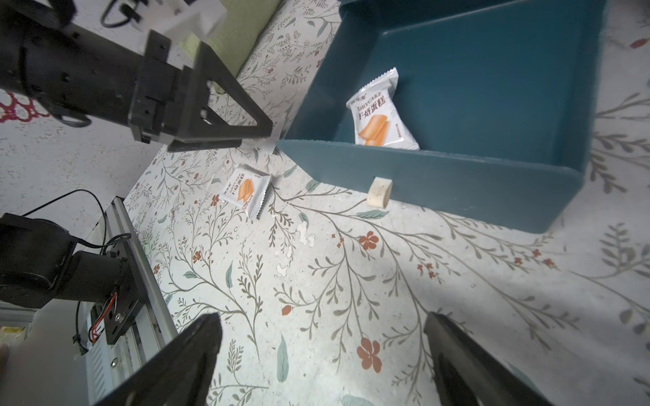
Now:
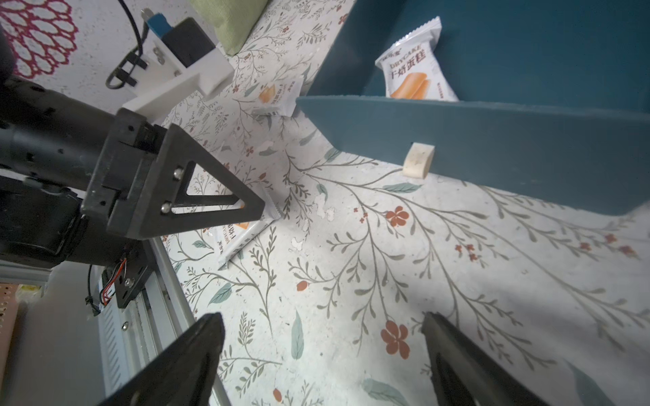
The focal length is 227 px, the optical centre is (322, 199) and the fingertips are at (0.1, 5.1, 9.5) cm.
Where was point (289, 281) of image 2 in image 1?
[275, 306]
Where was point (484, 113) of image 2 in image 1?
[433, 159]
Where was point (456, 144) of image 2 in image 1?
[412, 179]
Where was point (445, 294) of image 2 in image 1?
[410, 310]
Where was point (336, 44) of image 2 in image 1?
[312, 88]
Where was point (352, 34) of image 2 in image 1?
[326, 79]
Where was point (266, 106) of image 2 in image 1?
[253, 142]
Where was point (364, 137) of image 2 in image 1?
[337, 172]
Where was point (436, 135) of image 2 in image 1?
[394, 172]
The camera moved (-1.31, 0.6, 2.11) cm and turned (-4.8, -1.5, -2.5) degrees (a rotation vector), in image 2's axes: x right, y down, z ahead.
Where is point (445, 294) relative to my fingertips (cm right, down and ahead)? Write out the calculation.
Match in image 1: (410, 310)
Lens distortion: small
Without the rotation = (410, 310) rotated by (4.8, 1.5, 2.5) degrees = (409, 292)
Disparity in x = 409 - 445 = -36 px
Pixels from centre = 409 - 322 = 87 px
Depth = (focal length * move right - pixels from centre * move ahead) / disparity = (227 * (-1.31) - 87 * 2.11) / (-36) = (-297.37 - 183.57) / (-36) = -480.94 / (-36) = 13.4 cm
Right of the camera ≈ 7.3 cm
Down from the camera ≈ 5.3 cm
From the fingertips = (right, down, depth) - fingertips = (7.3, 5.3, 13.4) - (0.1, 5.1, 9.5) = (7.2, 0.2, 3.9) cm
Between the fingers? no
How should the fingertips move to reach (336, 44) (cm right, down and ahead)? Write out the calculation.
Match in image 1: (312, 88)
Lens distortion: small, but non-square pixels can throw off triangulation
Depth by eye ≈ 18.5 cm
Right of the camera ≈ 1.2 cm
Down from the camera ≈ -11.7 cm
From the fingertips = (right, down, depth) - fingertips = (1.2, -11.7, 18.5) - (0.1, 5.1, 9.5) = (1.1, -16.8, 9.0) cm
Between the fingers? no
